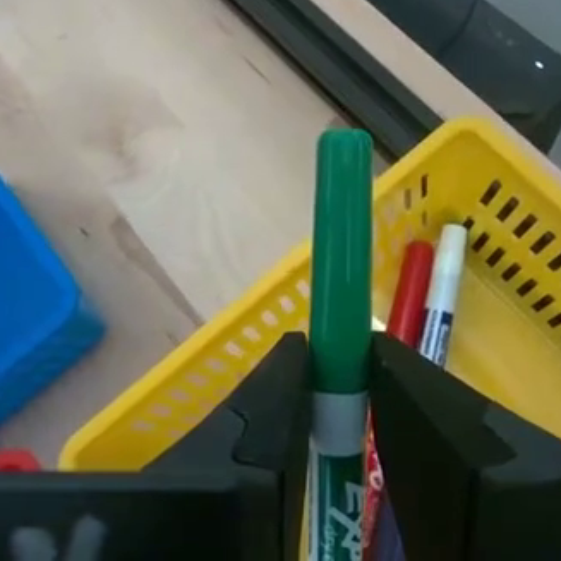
To grab the yellow bin at pixel (556, 338), should the gripper move toward the right or left side of the image?
right
Hooking the yellow bin at pixel (556, 338) and towing it rightward across the picture would take it which way, away from the centre or toward the centre?
away from the centre
